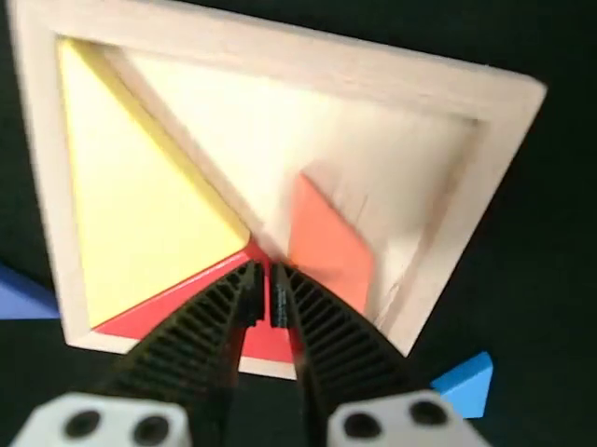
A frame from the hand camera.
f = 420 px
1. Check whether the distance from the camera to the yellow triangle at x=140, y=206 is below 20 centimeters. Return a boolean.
true
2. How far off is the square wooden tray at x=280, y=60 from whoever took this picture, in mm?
106
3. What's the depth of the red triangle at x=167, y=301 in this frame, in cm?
14.9
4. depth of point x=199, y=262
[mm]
142
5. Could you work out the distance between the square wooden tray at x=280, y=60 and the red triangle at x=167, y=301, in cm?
9.0
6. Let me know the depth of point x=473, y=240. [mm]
139
